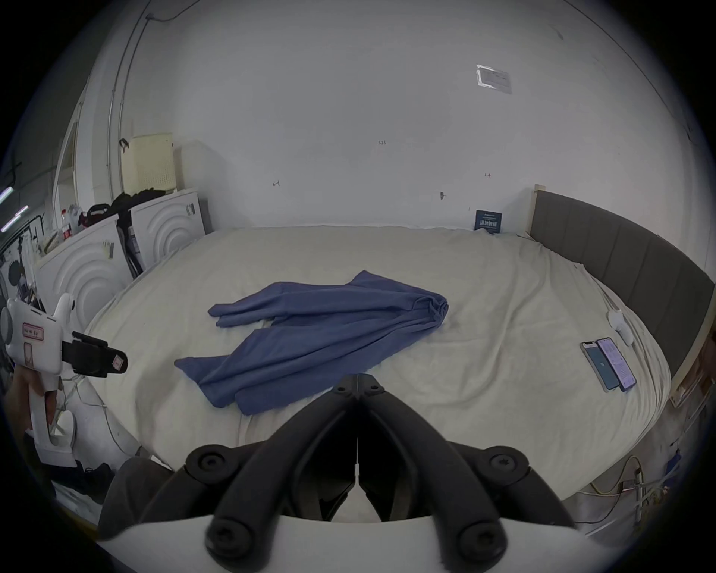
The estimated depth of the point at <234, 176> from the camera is 115.0 centimeters.
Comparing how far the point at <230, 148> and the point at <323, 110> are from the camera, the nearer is the point at <323, 110>.
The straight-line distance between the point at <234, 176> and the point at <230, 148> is 21.0 centimeters.
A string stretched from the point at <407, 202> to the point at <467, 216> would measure 36.6 centimeters.
